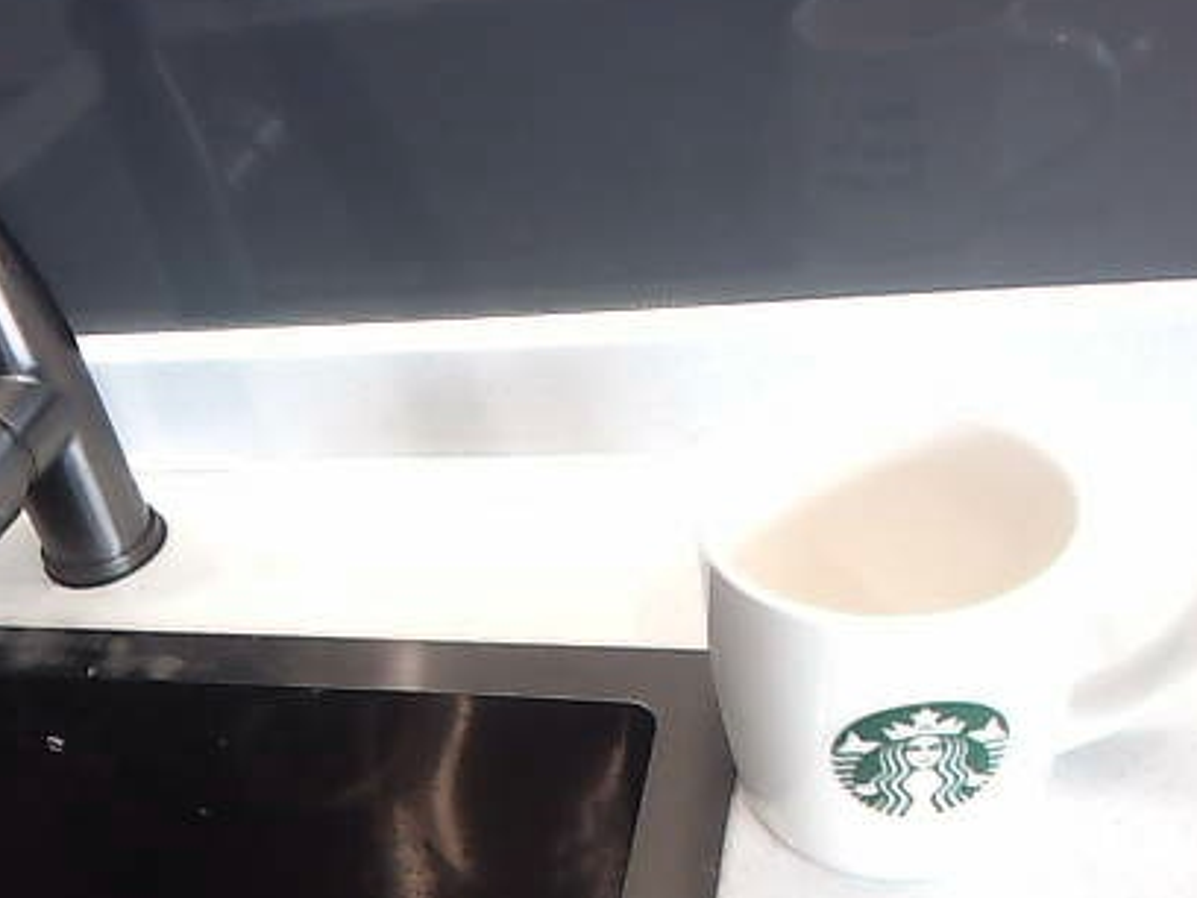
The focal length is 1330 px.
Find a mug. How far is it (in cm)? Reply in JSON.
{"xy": [913, 588], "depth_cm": 33.3}
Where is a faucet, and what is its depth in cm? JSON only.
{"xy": [24, 441], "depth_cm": 44.8}
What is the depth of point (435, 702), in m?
0.42
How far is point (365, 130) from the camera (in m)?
0.46
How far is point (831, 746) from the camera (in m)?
0.31
